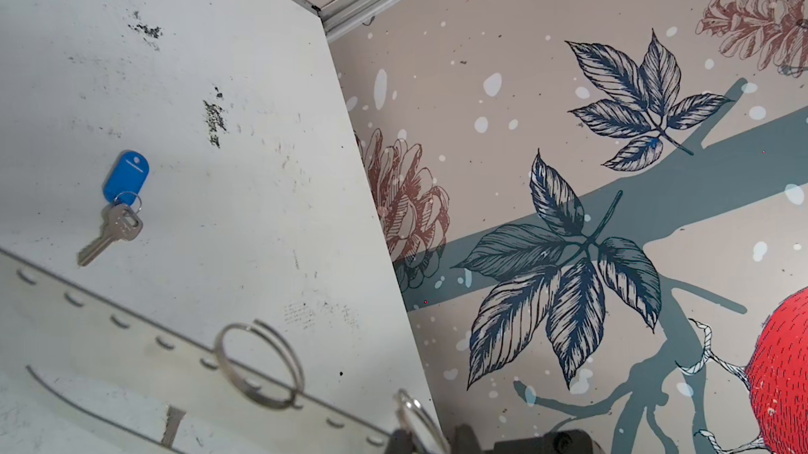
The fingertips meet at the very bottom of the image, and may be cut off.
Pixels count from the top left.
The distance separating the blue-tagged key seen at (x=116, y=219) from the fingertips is 31.9 cm.
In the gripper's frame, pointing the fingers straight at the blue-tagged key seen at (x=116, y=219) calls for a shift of 22.7 cm left and 6.3 cm down.
